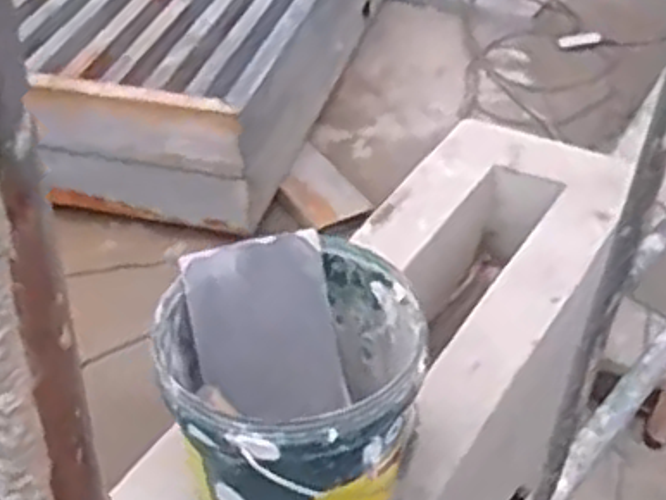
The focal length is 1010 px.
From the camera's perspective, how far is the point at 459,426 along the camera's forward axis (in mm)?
1421

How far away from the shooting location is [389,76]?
270.0 centimetres

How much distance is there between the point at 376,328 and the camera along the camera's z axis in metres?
1.265

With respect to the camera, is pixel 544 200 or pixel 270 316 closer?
pixel 270 316

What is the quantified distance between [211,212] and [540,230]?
706 millimetres

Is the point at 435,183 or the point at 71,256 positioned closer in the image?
the point at 435,183

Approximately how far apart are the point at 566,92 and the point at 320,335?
1692mm

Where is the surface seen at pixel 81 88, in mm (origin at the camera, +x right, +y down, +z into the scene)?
(-480, -308, 1955)

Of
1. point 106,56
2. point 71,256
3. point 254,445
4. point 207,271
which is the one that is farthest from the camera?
point 106,56

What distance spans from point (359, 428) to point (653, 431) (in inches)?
37.84

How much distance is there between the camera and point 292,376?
1226 millimetres

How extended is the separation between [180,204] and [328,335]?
0.957m

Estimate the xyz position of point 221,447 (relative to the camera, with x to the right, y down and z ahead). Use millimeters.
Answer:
(-116, 207, 1058)

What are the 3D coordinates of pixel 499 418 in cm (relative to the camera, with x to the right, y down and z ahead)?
(25.2, 25.5, 152.7)

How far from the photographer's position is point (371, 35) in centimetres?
284.7

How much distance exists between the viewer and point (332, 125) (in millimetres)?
2505

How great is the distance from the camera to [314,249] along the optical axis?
47.60 inches

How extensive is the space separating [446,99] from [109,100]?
3.302 feet

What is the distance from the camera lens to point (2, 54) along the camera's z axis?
234mm

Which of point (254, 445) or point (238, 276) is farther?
point (238, 276)

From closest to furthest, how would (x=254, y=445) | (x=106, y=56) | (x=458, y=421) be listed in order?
(x=254, y=445)
(x=458, y=421)
(x=106, y=56)

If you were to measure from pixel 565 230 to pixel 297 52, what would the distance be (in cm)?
83.4

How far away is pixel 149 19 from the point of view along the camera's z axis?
2.641m
